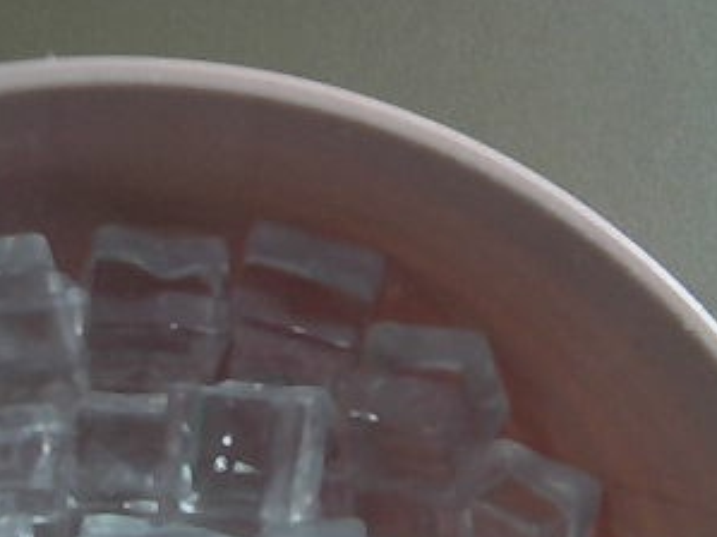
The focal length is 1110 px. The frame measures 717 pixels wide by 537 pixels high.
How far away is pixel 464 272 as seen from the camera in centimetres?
17.3

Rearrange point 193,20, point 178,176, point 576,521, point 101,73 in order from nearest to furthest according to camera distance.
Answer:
1. point 101,73
2. point 178,176
3. point 576,521
4. point 193,20

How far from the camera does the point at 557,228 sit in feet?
0.473

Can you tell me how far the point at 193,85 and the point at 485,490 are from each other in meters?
0.090

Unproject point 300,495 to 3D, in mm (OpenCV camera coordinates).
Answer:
(-9, 37, 180)

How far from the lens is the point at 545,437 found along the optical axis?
0.192 m

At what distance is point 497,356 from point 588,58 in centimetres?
8.9

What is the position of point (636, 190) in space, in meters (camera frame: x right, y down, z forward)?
(0.060, -0.017, 0.249)

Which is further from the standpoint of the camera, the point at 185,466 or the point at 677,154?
the point at 677,154

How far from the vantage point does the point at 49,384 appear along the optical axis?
0.173 m

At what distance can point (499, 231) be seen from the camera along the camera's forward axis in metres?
0.153

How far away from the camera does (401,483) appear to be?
186 millimetres

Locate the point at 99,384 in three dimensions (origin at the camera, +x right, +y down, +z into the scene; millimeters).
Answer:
(-42, 19, 176)

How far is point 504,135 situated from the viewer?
24.5 cm

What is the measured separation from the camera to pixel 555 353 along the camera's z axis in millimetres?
174

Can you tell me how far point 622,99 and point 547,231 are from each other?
11.3cm

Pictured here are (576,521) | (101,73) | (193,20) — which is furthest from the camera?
(193,20)

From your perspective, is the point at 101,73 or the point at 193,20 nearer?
the point at 101,73

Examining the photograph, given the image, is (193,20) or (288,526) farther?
(193,20)

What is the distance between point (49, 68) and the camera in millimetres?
132

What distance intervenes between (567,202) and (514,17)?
0.114m

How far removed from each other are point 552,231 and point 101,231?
0.075m

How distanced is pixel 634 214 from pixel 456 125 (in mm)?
43
